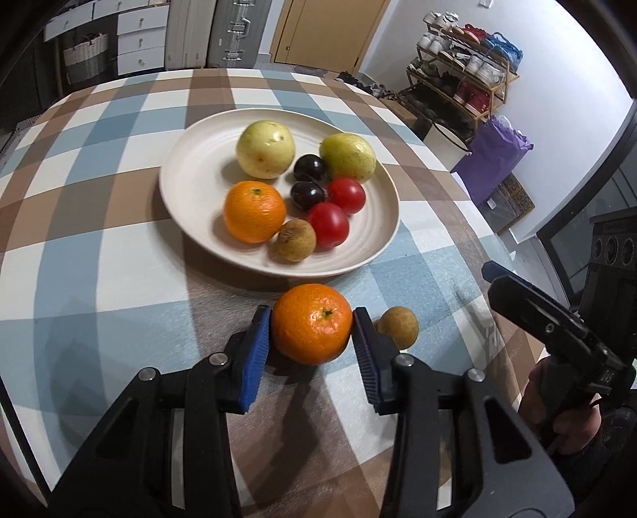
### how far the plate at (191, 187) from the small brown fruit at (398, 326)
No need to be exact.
18 cm

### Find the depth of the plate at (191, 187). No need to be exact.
17 cm

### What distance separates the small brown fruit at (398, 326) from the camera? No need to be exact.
14 cm

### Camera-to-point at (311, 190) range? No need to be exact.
18 cm

